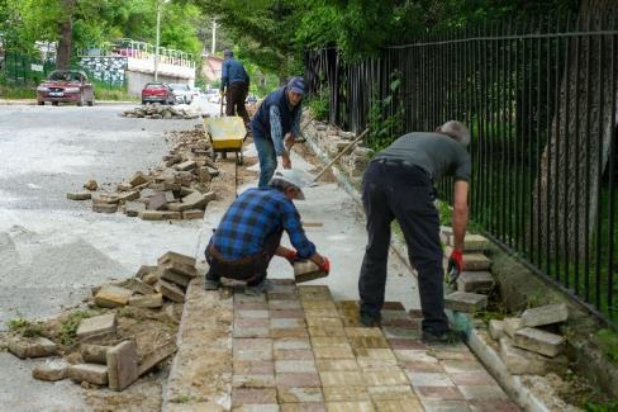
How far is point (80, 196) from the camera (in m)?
11.32
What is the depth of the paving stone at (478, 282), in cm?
611.3
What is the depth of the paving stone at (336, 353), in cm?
507.0
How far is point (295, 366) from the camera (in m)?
4.81
